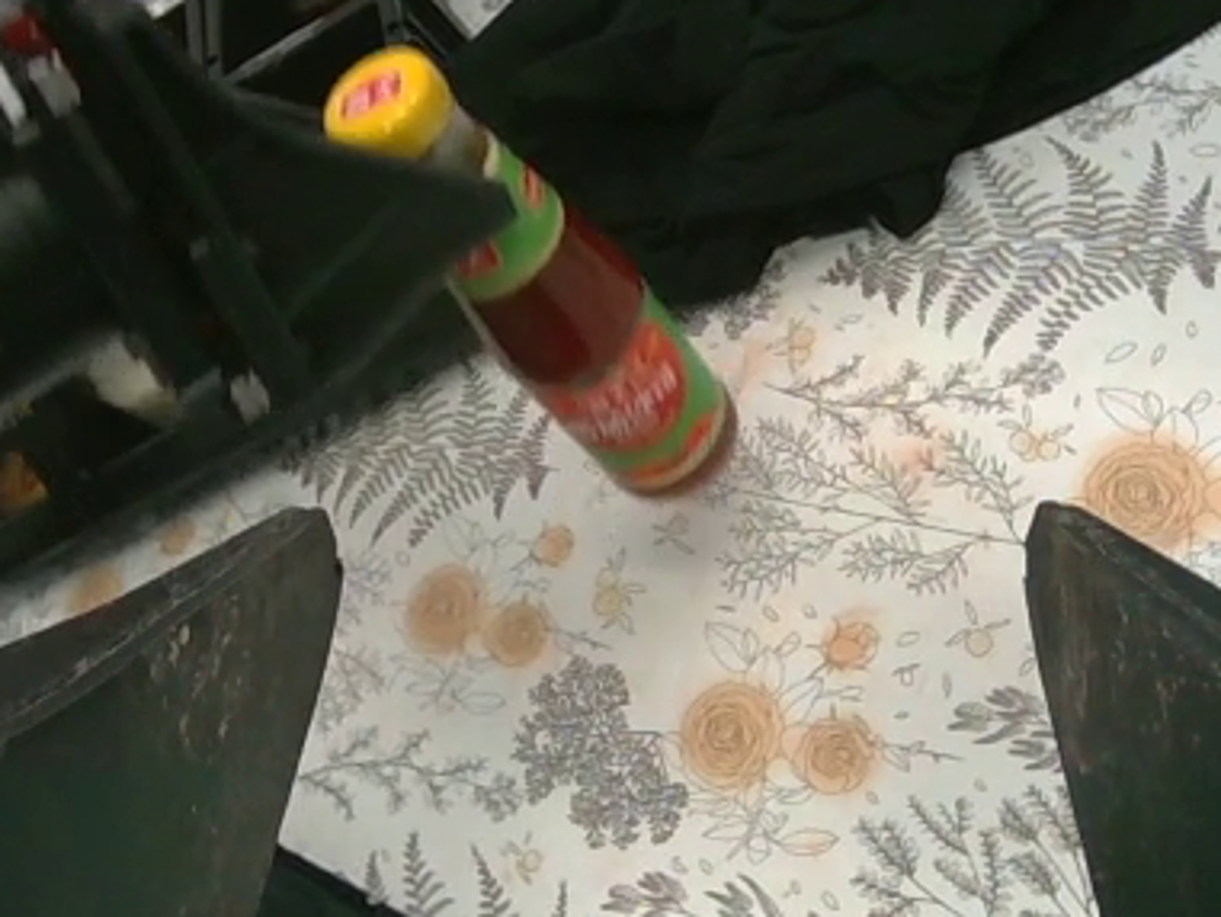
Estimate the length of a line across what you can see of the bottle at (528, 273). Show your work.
Physical size ≈ 4.4 cm
Endpoints: (475, 323), (586, 220)
Size in pixels = √((586 − 475)² + (323 − 220)²) = 151 px
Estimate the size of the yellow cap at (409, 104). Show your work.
Physical size ≈ 3.2 cm
Endpoints: (337, 86), (452, 115)
Size in pixels = √((452 − 337)² + (115 − 86)²) = 119 px
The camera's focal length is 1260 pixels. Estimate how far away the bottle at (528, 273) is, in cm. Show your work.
Distance = focal length × physical size / size in pixels = 1260 × 4.4 / 151 = 36.7 cm
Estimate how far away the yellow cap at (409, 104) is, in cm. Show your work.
Distance = focal length × physical size / size in pixels = 1260 × 3.2 / 119 = 33.9 cm
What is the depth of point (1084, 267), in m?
0.488
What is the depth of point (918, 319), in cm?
50.8
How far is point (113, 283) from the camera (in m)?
0.264
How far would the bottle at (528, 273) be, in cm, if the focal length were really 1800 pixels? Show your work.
Distance = focal length × physical size / size in pixels = 1800 × 4.4 / 151 = 52.5 cm
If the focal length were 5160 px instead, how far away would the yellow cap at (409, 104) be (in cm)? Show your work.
Distance = focal length × physical size / size in pixels = 5160 × 3.2 / 119 = 138.8 cm
